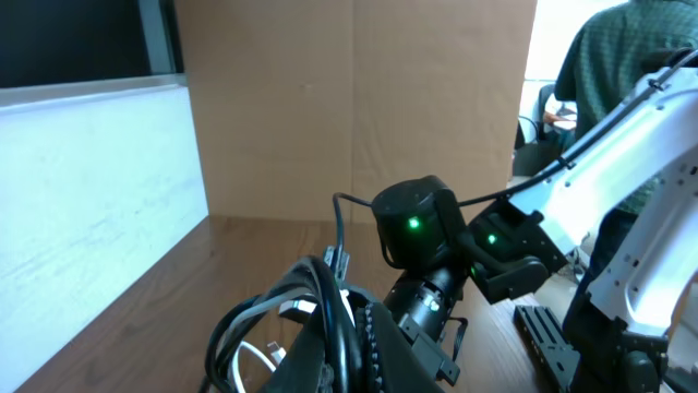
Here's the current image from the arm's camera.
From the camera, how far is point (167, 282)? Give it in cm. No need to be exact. 72
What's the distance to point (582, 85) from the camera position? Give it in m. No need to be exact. 1.25
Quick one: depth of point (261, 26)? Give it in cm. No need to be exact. 81
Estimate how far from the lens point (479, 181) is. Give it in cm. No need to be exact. 92
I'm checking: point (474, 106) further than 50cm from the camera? yes
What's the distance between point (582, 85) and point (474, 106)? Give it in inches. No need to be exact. 27
